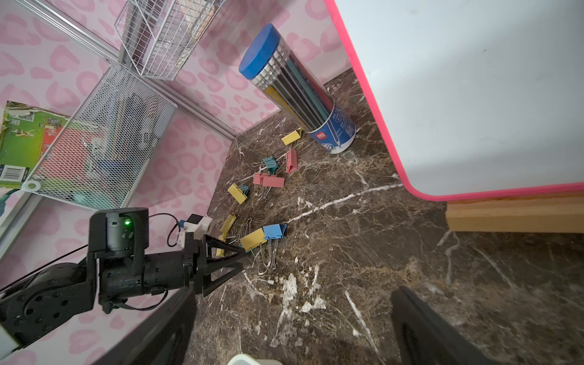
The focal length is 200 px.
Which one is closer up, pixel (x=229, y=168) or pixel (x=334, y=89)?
pixel (x=334, y=89)
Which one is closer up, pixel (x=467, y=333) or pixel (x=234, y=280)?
pixel (x=467, y=333)
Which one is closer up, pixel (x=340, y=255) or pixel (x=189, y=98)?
pixel (x=340, y=255)
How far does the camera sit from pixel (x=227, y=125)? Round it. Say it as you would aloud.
eighty-two centimetres
